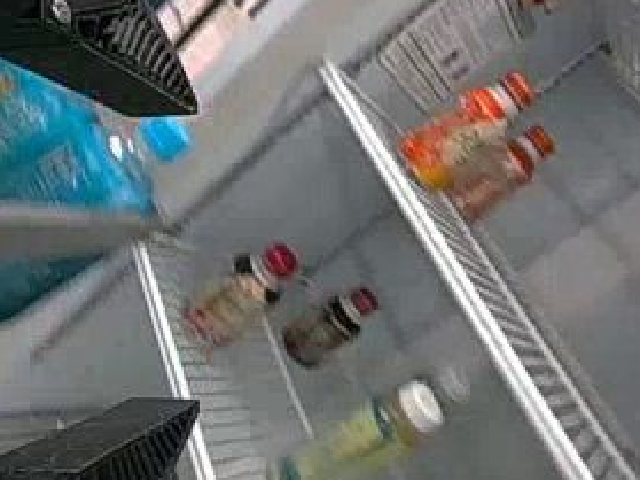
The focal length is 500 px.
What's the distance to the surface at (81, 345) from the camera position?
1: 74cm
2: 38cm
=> 1
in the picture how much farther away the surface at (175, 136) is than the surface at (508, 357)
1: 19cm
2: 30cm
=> 1
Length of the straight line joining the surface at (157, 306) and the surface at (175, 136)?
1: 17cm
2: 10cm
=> 1
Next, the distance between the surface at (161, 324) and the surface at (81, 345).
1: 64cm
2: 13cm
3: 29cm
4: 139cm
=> 3
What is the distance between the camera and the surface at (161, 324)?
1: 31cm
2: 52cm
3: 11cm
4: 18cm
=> 2
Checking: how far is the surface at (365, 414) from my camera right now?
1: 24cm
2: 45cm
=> 2
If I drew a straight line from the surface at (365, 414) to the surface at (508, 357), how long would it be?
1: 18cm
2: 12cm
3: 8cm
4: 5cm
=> 1
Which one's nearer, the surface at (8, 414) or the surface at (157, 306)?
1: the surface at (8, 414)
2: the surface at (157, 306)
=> 2
